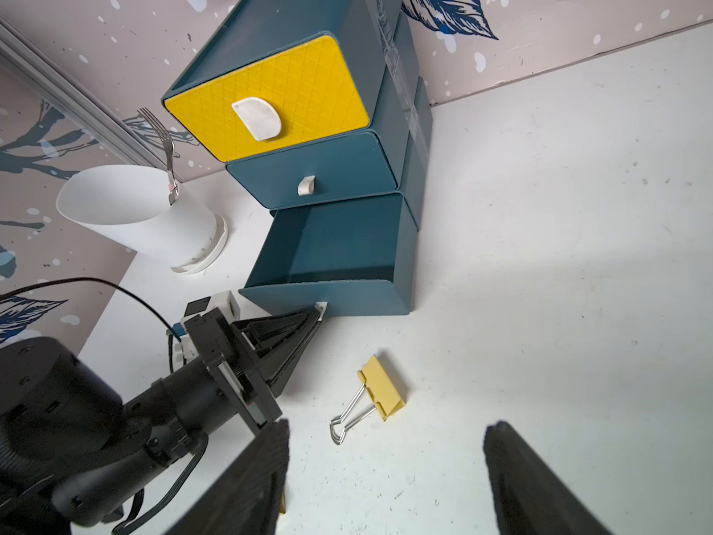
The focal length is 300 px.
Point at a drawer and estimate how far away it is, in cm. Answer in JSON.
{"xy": [292, 52], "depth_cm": 22.0}
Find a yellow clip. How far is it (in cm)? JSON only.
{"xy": [381, 388], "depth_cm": 28.8}
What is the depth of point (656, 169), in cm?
31.2
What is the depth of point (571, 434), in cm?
23.4
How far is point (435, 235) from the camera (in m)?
0.373
